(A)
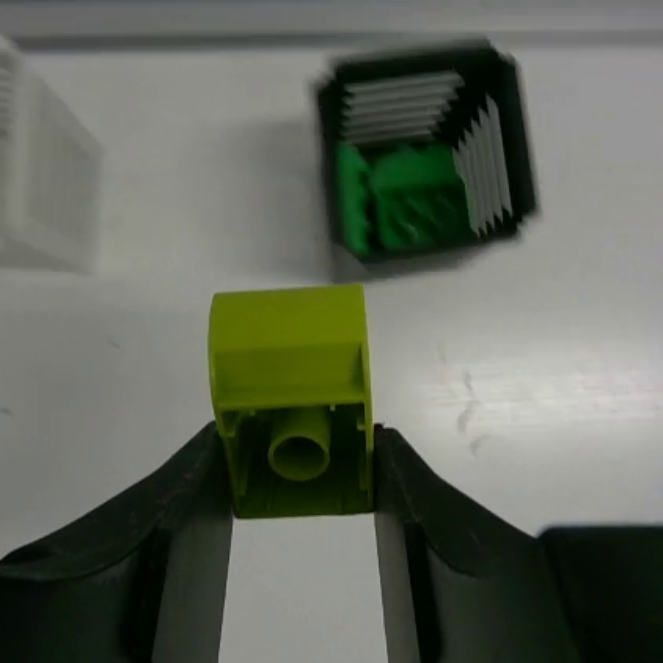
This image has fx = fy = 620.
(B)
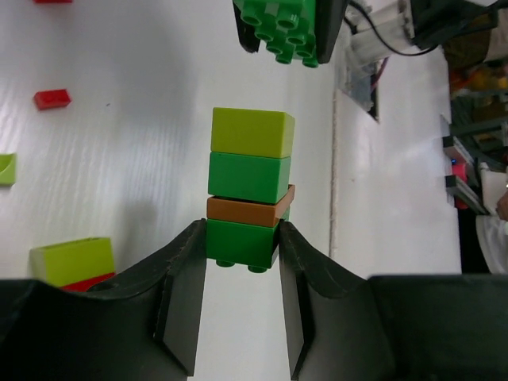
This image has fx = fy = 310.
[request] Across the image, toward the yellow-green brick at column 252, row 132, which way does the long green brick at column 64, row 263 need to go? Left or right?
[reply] right
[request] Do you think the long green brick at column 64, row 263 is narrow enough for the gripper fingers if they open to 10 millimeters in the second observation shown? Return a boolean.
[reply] false
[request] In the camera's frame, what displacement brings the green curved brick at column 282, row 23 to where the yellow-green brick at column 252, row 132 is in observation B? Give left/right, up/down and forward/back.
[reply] 12 millimeters left, then 42 millimeters down, then 8 millimeters forward
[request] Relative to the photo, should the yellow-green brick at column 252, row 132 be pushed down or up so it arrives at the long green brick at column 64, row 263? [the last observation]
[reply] down
